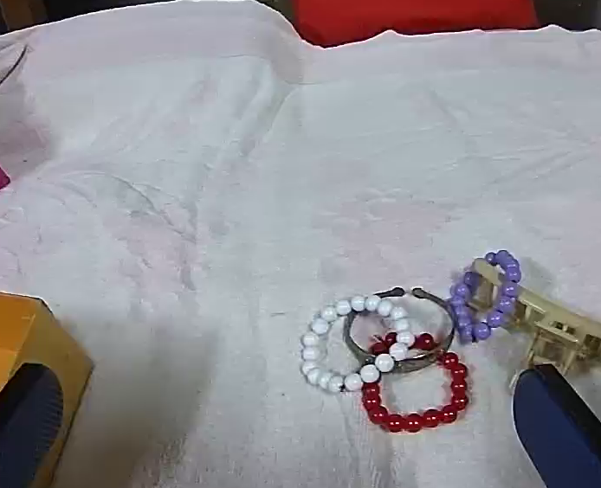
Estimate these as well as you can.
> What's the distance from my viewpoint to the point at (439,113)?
0.483 m
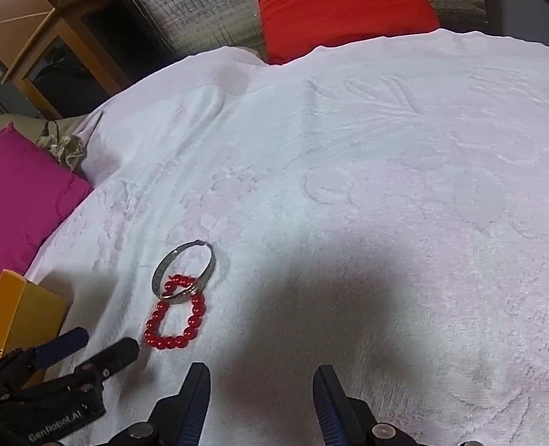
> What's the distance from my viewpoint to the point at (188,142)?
0.442 m
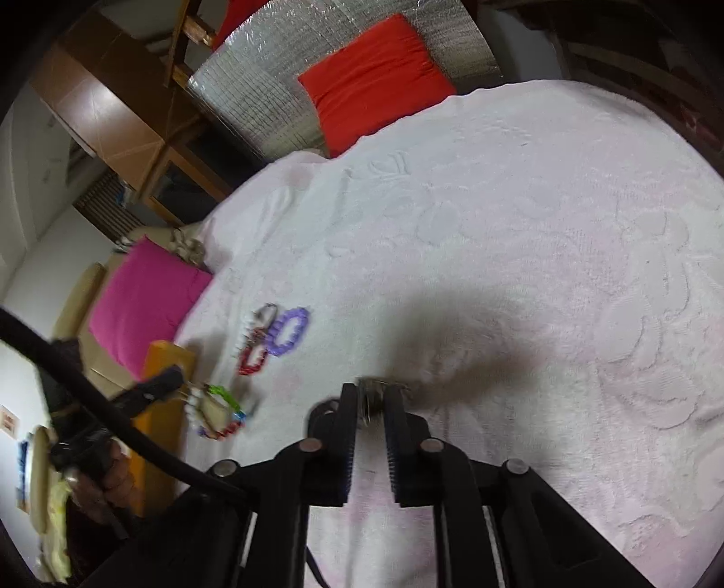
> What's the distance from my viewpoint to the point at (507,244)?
0.189 m
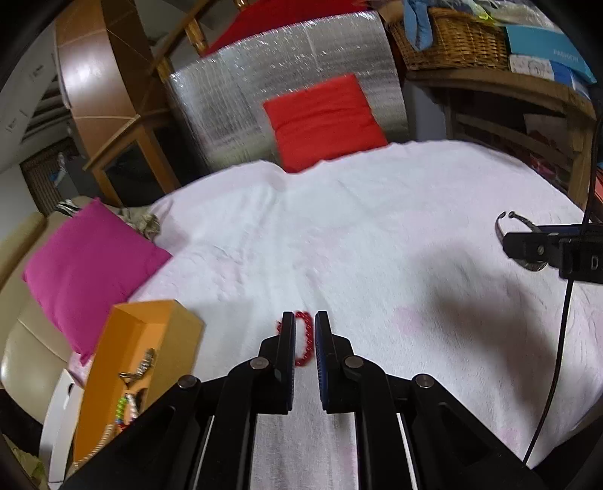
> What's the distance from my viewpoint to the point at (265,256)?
0.379 m
